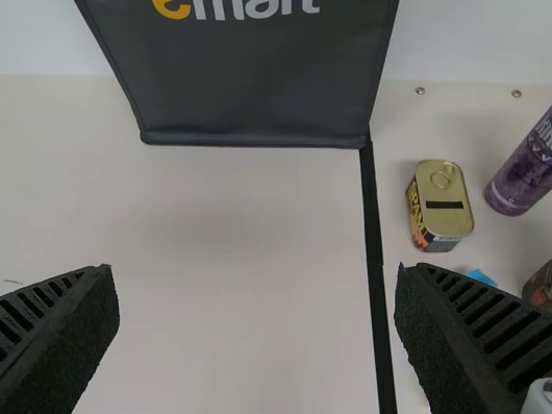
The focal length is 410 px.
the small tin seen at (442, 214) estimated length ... 0.11 meters.
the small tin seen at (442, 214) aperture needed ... 0.06 meters.
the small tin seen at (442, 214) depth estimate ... 0.45 meters.
